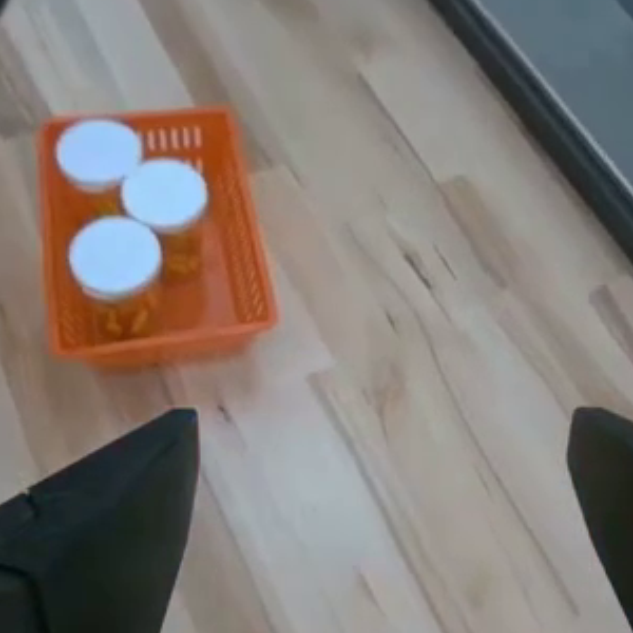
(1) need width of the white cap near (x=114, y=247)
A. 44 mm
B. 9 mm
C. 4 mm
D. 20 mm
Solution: A
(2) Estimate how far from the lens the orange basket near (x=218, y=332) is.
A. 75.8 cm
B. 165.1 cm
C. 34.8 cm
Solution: C
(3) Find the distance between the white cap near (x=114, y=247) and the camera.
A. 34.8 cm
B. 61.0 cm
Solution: A
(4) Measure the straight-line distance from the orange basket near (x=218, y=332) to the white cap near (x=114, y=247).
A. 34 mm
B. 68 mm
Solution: B
